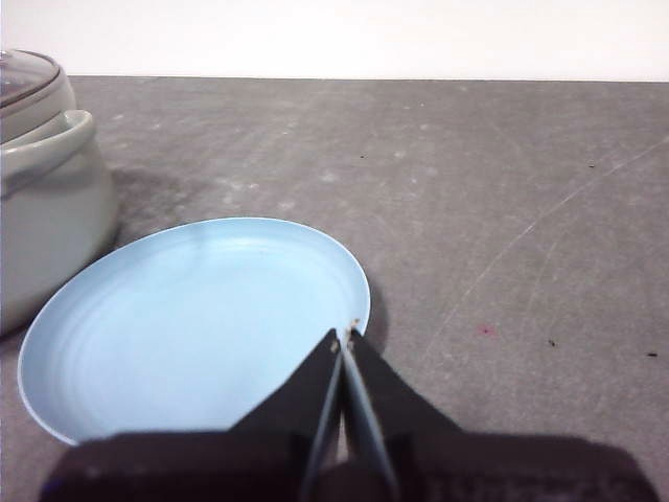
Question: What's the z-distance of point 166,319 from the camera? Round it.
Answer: The z-distance from the camera to point 166,319 is 31 centimeters.

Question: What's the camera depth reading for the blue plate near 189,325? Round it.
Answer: The estimated depth of the blue plate near 189,325 from the camera is 30 centimeters.

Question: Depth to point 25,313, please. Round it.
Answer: The z-distance from the camera to point 25,313 is 29 centimeters.

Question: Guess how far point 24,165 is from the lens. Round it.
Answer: Point 24,165 sits 25 centimeters from the camera.

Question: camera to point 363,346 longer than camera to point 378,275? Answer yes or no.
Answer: No.

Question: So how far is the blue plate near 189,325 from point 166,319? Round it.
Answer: The distance of the blue plate near 189,325 from point 166,319 is about 2 centimeters.

